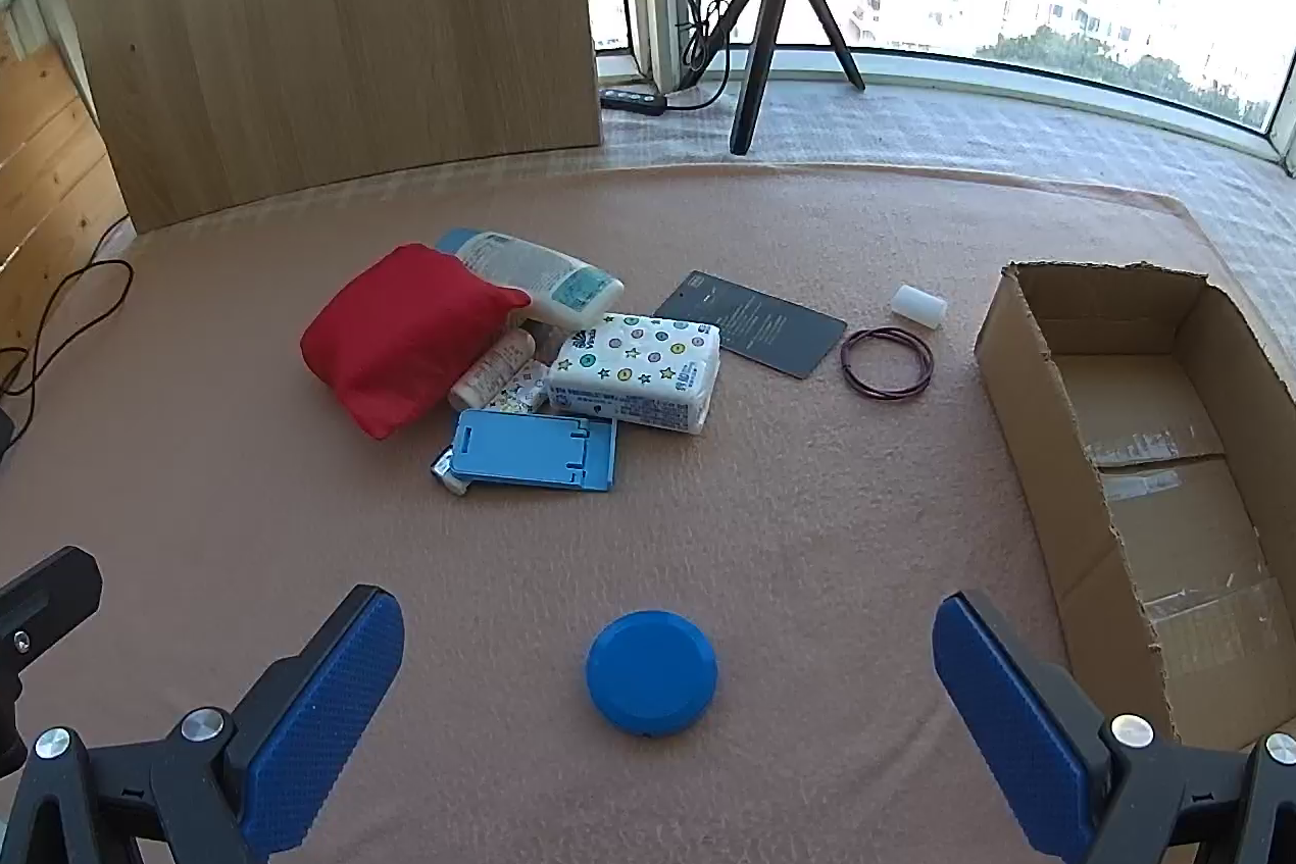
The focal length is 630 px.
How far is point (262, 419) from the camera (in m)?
0.326
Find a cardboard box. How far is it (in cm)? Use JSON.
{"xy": [1091, 395], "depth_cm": 29.6}
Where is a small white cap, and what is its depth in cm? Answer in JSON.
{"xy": [909, 303], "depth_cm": 33.8}
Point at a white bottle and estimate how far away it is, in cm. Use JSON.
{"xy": [569, 294], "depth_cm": 30.9}
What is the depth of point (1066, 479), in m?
0.222
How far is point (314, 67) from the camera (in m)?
0.420
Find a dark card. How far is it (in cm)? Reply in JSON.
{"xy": [767, 331], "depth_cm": 34.0}
